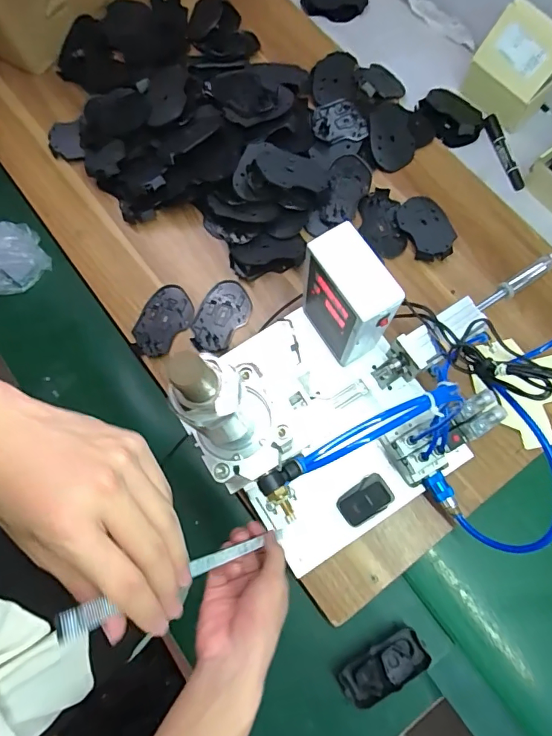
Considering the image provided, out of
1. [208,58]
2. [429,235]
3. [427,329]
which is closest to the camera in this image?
[427,329]

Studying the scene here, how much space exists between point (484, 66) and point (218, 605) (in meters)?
0.886

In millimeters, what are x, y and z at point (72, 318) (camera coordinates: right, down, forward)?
(-333, -80, 744)

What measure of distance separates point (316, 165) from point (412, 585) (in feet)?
2.096

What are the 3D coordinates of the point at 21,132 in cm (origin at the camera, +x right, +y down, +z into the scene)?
(-44.0, -40.7, 78.8)

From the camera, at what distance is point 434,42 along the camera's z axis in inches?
33.90

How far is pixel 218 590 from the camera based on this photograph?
0.424 meters

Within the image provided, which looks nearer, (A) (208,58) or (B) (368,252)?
(B) (368,252)

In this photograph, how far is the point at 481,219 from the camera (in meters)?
0.748

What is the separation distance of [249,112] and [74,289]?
0.404 metres

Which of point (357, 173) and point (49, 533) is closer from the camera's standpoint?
point (49, 533)

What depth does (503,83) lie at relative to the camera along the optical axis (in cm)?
74.6

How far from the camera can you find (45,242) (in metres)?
0.775

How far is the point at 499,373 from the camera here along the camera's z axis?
0.498m

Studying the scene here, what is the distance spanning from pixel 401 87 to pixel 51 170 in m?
0.632

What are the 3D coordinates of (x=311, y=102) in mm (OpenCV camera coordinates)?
(61, -451, 775)

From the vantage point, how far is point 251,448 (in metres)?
0.309

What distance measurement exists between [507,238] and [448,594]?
55.0 centimetres

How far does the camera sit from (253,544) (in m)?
0.425

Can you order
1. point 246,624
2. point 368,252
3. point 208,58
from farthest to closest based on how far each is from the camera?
1. point 208,58
2. point 368,252
3. point 246,624

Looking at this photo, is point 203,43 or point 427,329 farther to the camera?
point 203,43

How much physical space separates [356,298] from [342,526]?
29.6cm

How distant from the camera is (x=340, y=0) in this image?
0.881 m
